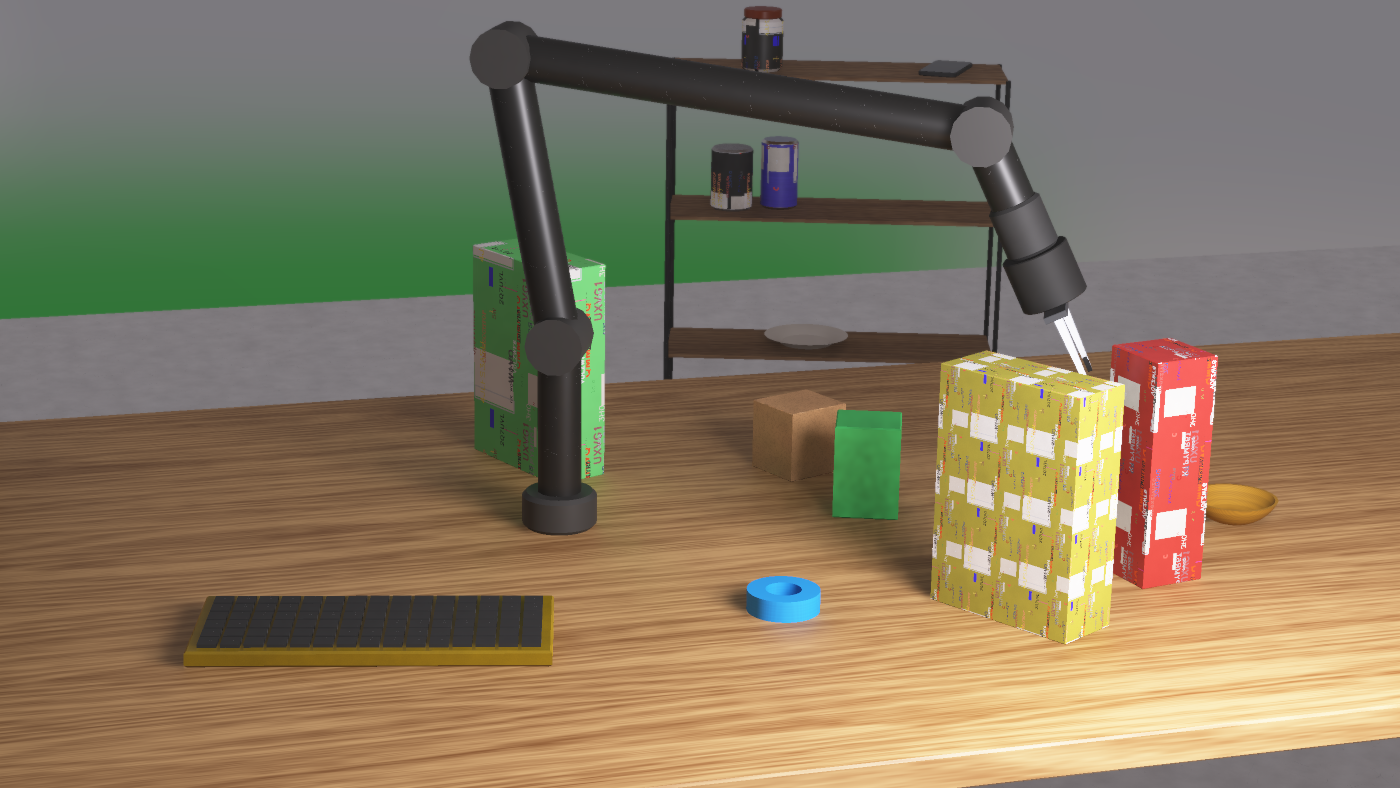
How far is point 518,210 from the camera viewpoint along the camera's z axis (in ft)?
7.419

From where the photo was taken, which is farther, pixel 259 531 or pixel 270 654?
pixel 259 531

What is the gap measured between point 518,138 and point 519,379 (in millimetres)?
336

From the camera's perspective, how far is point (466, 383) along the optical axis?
5993 millimetres

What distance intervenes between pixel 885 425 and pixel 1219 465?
42.0cm

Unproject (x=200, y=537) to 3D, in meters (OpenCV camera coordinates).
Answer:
(-0.471, 0.135, 2.308)

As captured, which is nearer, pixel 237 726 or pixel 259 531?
pixel 237 726

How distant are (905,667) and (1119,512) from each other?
317 mm

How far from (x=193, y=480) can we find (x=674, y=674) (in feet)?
2.260

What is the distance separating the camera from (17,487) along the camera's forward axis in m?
2.440

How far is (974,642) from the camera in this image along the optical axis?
2085 millimetres

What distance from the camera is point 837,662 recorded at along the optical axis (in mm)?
2038

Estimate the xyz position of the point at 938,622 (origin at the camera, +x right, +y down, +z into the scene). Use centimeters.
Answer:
(20.7, 19.9, 212.9)

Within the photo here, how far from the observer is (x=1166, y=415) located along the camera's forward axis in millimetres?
2174

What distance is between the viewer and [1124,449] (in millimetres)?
2215

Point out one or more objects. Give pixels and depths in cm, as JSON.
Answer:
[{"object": "keyboard", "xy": [372, 631], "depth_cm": 204.2}, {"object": "box", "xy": [1163, 460], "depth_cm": 218.6}]

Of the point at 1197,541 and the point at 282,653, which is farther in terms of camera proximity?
the point at 1197,541

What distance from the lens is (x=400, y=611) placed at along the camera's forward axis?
2.090 meters
